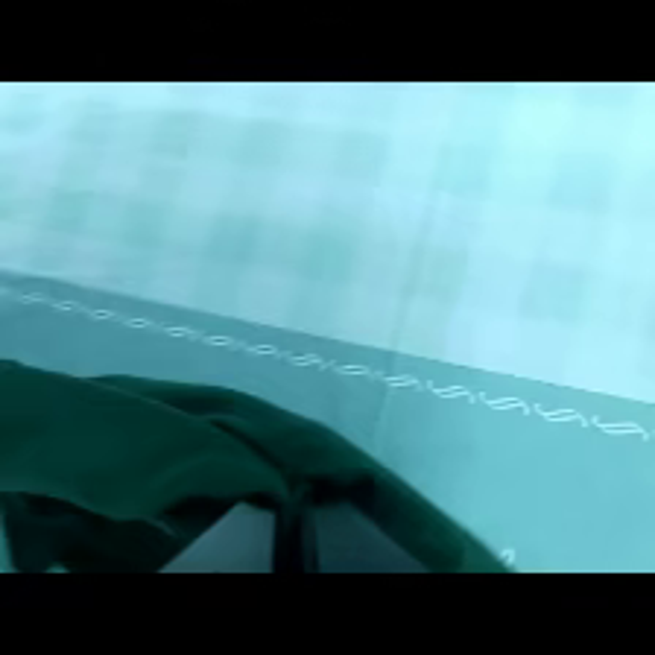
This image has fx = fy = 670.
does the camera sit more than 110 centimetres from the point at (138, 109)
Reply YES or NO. NO.
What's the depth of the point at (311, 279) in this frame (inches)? 19.3 inches.
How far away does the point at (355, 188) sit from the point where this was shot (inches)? 19.4 inches.
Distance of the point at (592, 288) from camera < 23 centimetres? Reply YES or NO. NO.
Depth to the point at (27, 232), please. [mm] 573 millimetres.
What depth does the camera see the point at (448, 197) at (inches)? 18.7 inches.
